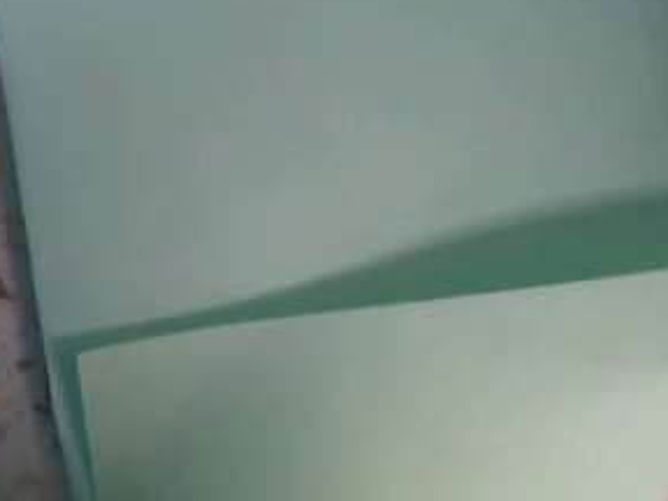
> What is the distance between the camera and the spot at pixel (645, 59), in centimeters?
11.7 centimeters
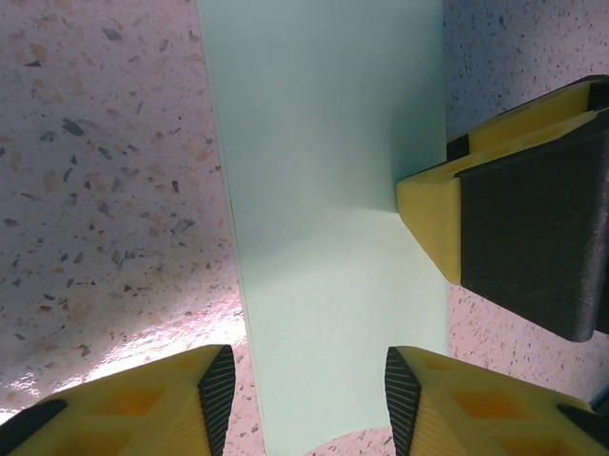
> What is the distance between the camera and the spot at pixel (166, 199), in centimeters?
10.9 centimeters
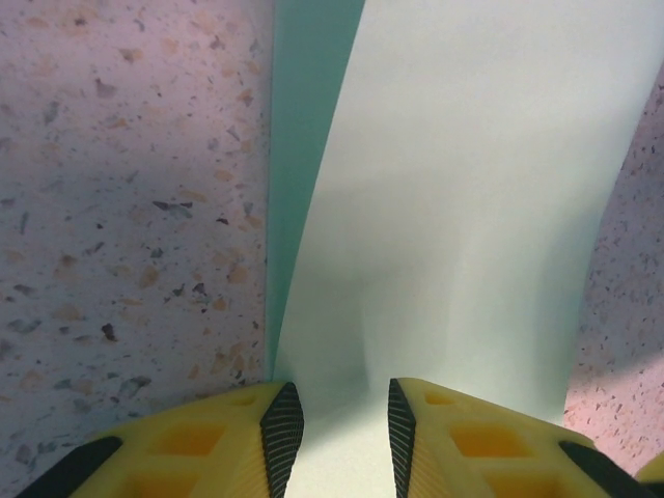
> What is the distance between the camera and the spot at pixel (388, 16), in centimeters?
8.4 centimeters
